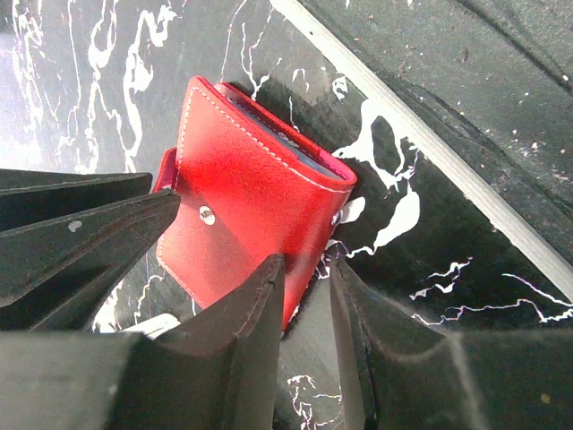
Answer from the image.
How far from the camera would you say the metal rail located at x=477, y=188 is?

11.1 centimeters

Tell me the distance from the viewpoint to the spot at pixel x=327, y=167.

13.5 centimeters

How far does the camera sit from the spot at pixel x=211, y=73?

16.8 centimeters

